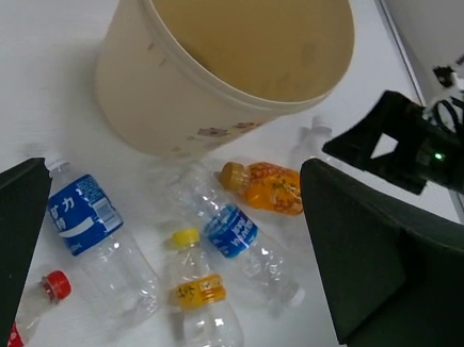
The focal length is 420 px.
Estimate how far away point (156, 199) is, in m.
0.533
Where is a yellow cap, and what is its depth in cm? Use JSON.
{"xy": [188, 236], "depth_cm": 50.2}
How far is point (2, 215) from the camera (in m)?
0.114
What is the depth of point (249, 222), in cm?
51.5
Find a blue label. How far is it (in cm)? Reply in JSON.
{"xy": [85, 216], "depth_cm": 43.2}
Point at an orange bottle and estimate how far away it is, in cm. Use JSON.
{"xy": [268, 186], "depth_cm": 54.9}
